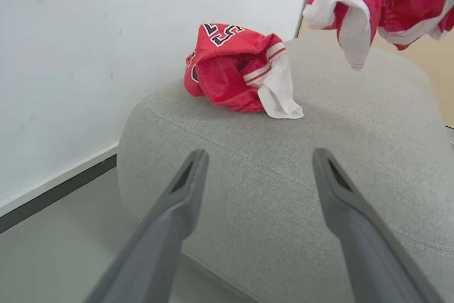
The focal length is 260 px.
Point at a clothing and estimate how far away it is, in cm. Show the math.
Position in the image: (238, 73)
Endpoints: (240, 112), (253, 31)
Span in the image = sqrt((253 - 240)**2 + (112 - 31)**2) = 82 px
True span ~ 11.7 cm
Distance from the camera = focal length * true span / span in the image = 260 * 11.7 / 82 = 37.1 cm
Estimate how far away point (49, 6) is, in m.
0.42
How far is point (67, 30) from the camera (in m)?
0.47
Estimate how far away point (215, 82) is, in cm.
35.5
